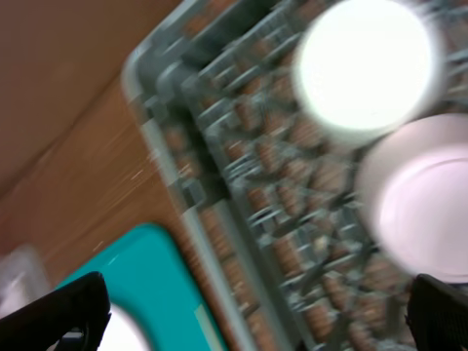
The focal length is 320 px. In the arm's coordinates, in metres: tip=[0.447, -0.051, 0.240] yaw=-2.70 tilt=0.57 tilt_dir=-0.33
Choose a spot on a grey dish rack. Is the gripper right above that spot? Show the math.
Grey dish rack: at (256, 175)
Spot straight below the gripper: (359, 201)
Error right in the picture ≈ -0.111 m
Error up in the picture ≈ 0.023 m
Picture right, in the arm's axes = (cos(yaw), sin(yaw)) = (cos(-2.70), sin(-2.70)) = (-0.904, -0.427)
Picture up, in the arm's axes = (-sin(yaw), cos(yaw)) = (0.427, -0.904)
Move = error right × picture right + error up × picture up = -0.111 × (-0.904, -0.427) + 0.023 × (0.427, -0.904) = (0.110, 0.027) m
Target = tip + move = (0.447, -0.051) + (0.110, 0.027) = (0.557, -0.024) m
Distance to move = √(0.110² + 0.027²) = 0.113 m
Lined up (within 0.02 m)? 0.113 ≥ 0.02, so no
